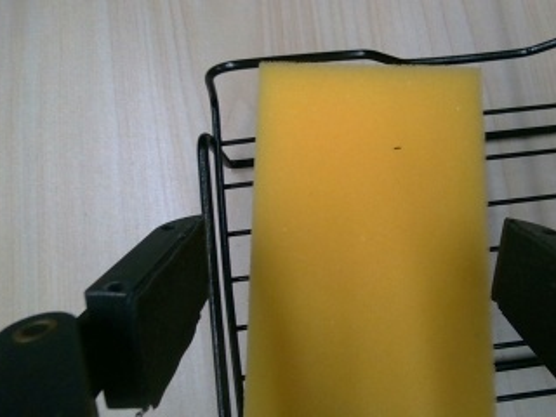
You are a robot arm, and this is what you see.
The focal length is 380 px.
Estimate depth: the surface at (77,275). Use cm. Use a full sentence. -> The surface at (77,275) is at a depth of 18.3 centimeters.
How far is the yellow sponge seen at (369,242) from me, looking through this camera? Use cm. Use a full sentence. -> Measured from the camera, the yellow sponge seen at (369,242) is 11.0 centimeters away.
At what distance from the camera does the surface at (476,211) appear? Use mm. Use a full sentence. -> From the viewpoint of this photo, the surface at (476,211) is 108 millimeters away.
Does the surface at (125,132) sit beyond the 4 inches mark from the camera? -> yes
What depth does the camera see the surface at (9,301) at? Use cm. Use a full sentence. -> Relative to the camera, the surface at (9,301) sits at a depth of 18.5 centimeters.
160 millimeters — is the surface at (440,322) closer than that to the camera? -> yes
